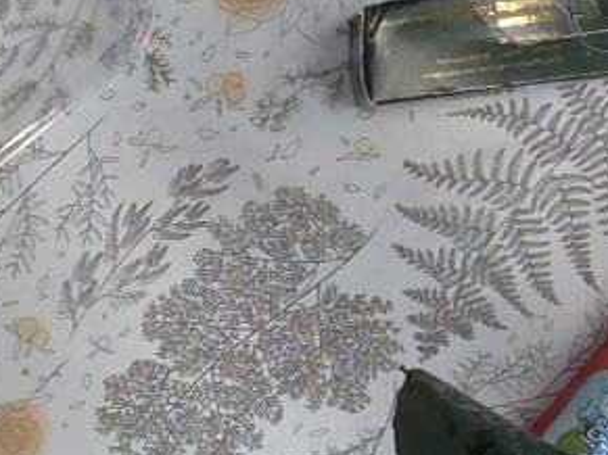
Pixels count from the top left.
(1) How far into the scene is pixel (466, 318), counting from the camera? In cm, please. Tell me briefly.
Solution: Around 41.4 cm.
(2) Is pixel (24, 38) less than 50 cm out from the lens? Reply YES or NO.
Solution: YES
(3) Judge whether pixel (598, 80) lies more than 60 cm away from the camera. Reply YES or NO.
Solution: NO
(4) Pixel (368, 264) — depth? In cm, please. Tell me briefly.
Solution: Close to 41.3 cm.
